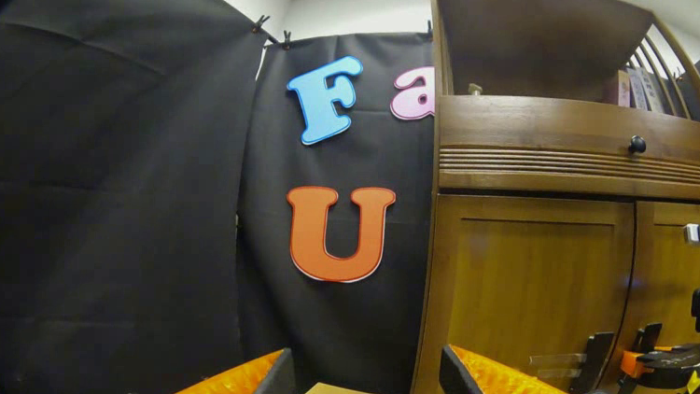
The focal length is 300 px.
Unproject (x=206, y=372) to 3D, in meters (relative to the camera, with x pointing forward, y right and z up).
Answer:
(0.576, -0.384, -0.496)

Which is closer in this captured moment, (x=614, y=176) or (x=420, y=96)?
(x=614, y=176)

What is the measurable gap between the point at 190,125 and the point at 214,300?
49.6cm

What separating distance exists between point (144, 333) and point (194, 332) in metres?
0.139

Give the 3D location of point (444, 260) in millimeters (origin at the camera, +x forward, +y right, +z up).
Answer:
(317, 107, -80)

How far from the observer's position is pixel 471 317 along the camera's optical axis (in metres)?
0.296

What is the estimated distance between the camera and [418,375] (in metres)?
0.302

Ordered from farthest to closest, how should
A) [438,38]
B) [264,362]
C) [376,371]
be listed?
[376,371]
[438,38]
[264,362]

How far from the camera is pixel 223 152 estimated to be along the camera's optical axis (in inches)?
29.26

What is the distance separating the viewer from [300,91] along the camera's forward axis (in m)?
0.874

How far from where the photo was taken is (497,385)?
3.33 inches

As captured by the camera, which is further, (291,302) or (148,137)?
(291,302)

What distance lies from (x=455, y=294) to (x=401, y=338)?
48.9 cm

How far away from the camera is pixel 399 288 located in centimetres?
71.8

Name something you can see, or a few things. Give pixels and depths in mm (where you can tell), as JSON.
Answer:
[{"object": "round knob", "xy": [637, 144]}, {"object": "wooden shoe cabinet", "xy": [527, 160], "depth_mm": 297}]

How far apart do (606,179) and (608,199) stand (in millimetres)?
28

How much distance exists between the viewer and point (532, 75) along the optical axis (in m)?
0.666

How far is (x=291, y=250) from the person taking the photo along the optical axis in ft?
2.565
